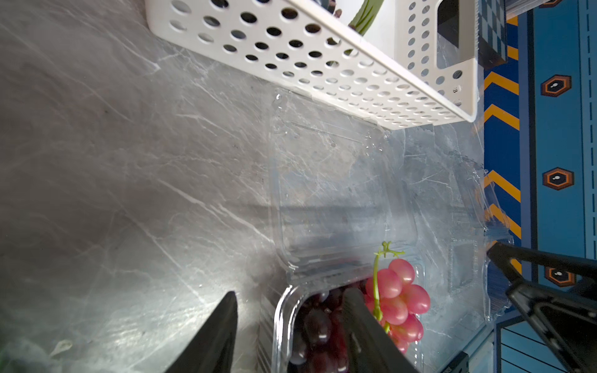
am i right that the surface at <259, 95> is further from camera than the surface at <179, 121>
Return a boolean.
True
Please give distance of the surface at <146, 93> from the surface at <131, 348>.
14.2 cm
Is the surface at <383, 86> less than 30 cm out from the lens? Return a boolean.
True
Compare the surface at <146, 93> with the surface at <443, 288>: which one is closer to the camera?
The surface at <146, 93>
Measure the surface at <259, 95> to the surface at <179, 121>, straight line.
6.4 cm
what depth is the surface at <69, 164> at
10.8 cm
